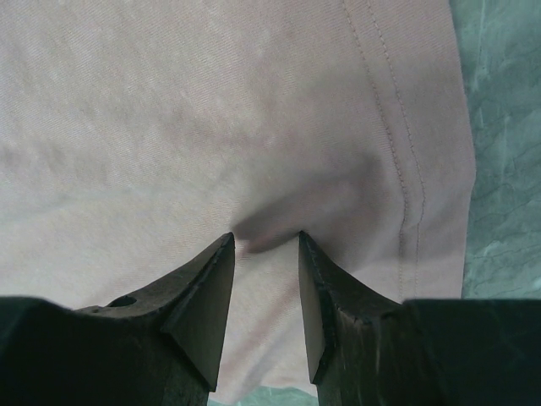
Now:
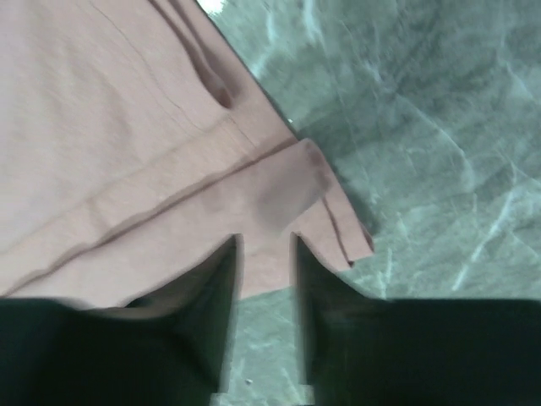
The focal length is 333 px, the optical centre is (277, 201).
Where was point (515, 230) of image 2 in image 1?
out of view
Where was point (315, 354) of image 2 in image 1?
on the gripper
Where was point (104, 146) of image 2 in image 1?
out of view
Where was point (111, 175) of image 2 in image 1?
out of view
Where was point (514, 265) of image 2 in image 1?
out of view
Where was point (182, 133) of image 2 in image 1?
out of view
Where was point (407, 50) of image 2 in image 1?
out of view
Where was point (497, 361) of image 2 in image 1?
on the gripper
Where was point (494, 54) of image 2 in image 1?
out of view
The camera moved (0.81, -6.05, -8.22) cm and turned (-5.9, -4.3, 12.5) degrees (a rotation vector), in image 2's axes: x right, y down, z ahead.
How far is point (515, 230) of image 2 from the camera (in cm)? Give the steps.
In image 1: out of view, so can't triangulate
Estimated depth ~ 17.6 cm
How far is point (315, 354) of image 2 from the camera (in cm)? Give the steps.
In image 1: it moves with the camera, so can't triangulate
Estimated depth ~ 5.2 cm
